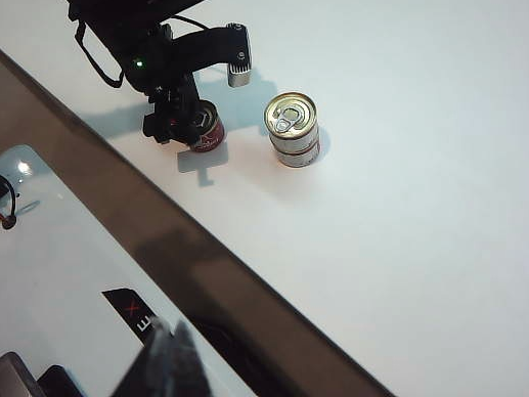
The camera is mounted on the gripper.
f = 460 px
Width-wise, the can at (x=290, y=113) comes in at 4.9 cm.
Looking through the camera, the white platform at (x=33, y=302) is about 52.9 cm away.
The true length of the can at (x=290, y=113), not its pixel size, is 8.3 cm.
